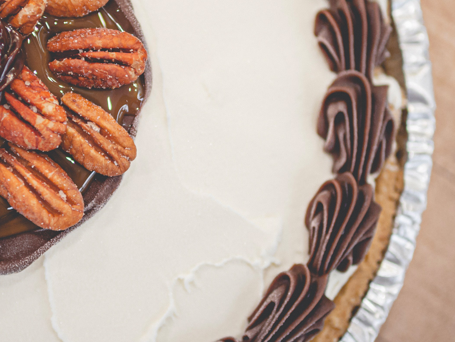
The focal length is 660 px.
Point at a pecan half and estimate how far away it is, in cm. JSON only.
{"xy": [97, 57], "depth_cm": 15.5}
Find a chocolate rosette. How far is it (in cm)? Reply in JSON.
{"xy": [355, 124], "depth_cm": 18.0}
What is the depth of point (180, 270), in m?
0.174
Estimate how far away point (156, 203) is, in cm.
17.4
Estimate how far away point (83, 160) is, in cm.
15.5
